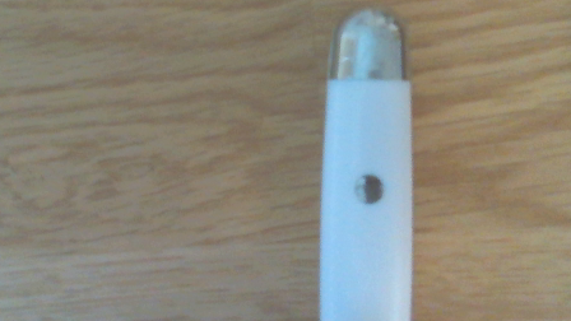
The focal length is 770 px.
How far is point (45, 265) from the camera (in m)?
0.148
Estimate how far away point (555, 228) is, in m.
0.142
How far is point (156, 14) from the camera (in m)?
0.149
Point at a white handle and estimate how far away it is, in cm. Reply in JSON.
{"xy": [366, 238], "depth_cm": 12.6}
